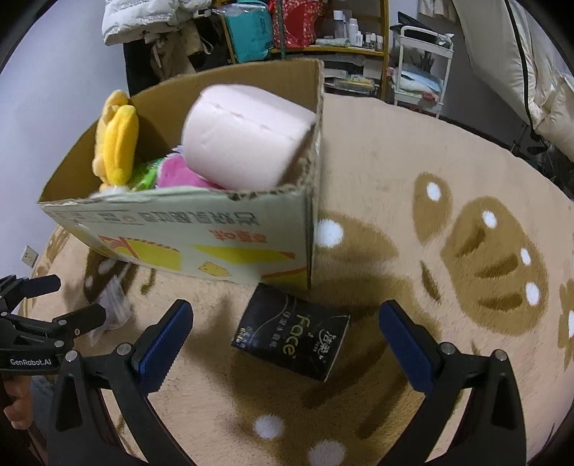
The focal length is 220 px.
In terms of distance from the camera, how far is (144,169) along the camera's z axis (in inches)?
7.88

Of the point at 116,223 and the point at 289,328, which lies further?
the point at 289,328

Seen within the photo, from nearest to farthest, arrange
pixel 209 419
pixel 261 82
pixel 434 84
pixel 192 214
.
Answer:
pixel 192 214, pixel 209 419, pixel 261 82, pixel 434 84

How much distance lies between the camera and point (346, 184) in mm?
205

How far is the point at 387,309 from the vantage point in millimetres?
96

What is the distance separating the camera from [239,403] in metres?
0.122

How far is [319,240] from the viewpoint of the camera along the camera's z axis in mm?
177

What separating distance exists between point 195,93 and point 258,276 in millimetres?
173

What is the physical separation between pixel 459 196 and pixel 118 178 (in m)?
0.335

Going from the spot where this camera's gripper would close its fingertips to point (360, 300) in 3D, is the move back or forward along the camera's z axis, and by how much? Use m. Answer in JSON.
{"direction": "forward", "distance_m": 0.020}

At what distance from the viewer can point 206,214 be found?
0.257 ft

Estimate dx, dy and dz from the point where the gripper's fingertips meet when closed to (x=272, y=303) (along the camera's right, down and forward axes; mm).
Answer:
(-10, 5, 6)

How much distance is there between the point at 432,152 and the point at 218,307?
0.300 m

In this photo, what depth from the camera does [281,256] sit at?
10.6 cm

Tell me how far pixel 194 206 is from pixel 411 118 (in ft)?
1.189

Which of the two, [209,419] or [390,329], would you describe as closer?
[390,329]

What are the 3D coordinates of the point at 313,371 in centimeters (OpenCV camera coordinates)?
(1.7, 8.0, 11.4)

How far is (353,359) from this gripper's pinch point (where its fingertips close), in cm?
6.5

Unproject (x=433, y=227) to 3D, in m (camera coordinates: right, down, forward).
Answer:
(0.134, -0.009, 0.169)

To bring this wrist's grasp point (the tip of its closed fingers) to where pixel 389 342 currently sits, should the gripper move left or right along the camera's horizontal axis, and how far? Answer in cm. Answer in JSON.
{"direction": "right", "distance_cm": 4.8}

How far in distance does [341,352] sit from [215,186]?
0.131 m

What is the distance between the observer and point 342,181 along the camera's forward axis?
20.8 cm

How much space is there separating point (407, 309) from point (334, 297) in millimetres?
58

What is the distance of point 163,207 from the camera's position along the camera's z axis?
76 millimetres

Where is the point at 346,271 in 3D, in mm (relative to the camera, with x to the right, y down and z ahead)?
(45, 25, 162)

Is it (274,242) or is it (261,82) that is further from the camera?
(261,82)

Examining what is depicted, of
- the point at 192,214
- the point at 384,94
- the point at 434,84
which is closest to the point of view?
the point at 192,214
